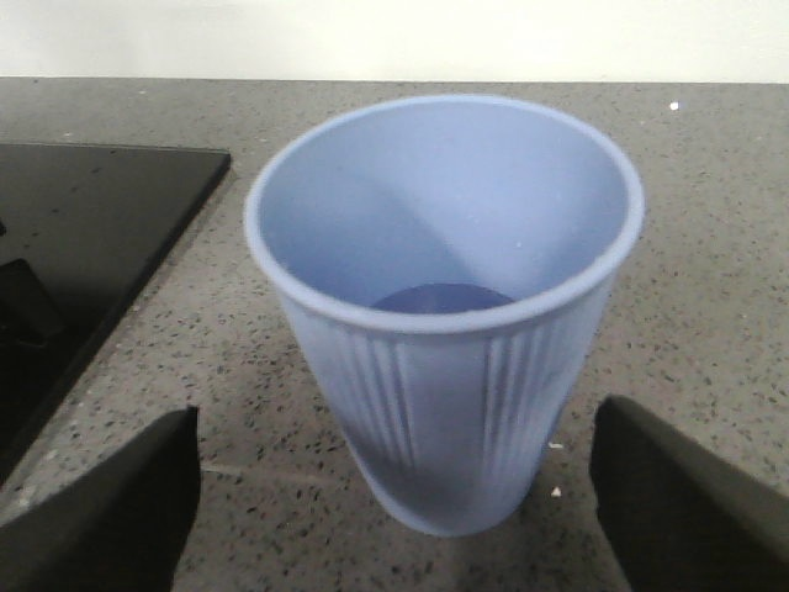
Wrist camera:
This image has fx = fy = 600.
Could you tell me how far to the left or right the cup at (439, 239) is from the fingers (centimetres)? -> 1.2 cm to the right
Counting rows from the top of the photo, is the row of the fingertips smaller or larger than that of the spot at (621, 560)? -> smaller
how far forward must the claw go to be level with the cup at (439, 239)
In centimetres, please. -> 7.1 cm
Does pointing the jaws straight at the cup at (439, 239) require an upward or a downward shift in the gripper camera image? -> up
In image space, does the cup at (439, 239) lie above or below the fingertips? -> above
